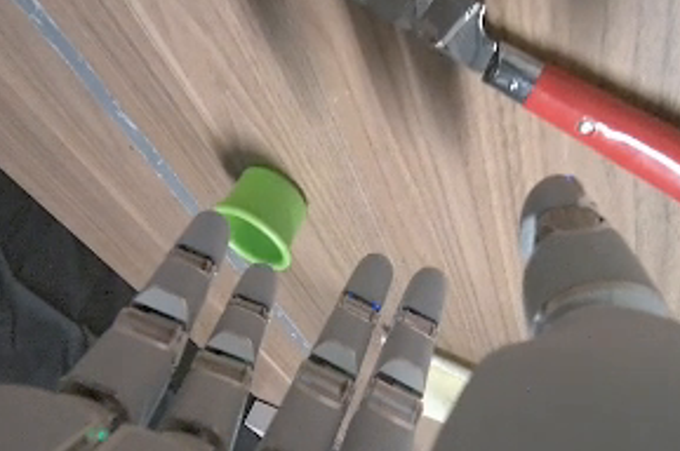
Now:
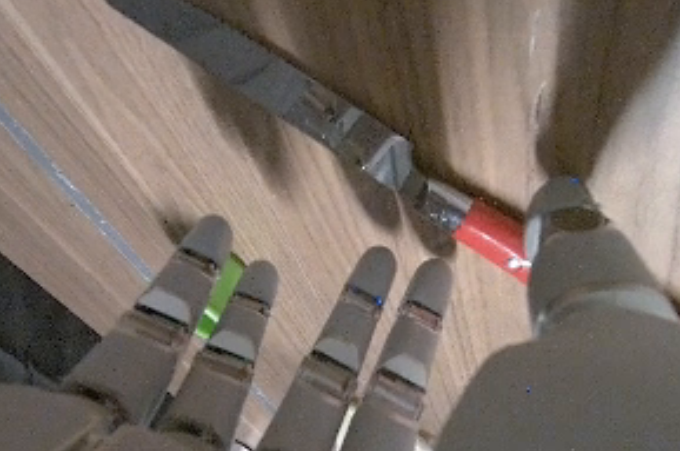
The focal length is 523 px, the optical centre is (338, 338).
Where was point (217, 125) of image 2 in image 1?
[283, 23]
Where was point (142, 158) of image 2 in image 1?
[204, 77]
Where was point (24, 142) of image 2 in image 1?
[87, 78]
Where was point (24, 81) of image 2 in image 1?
[92, 5]
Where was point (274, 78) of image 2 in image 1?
out of view
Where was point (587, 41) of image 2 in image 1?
out of view
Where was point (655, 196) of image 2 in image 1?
out of view
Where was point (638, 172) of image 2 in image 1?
out of view
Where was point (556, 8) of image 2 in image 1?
out of view
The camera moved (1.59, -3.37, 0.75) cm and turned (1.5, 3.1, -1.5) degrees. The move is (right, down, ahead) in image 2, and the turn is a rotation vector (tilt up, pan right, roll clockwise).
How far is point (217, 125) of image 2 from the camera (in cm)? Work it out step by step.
In image 1: (283, 23)
Lens distortion: small, but non-square pixels can throw off triangulation
Depth by eye ≈ 19.4 cm
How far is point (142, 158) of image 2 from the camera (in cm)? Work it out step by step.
In image 1: (204, 77)
Lens distortion: small, but non-square pixels can throw off triangulation
Depth by eye ≈ 24.1 cm
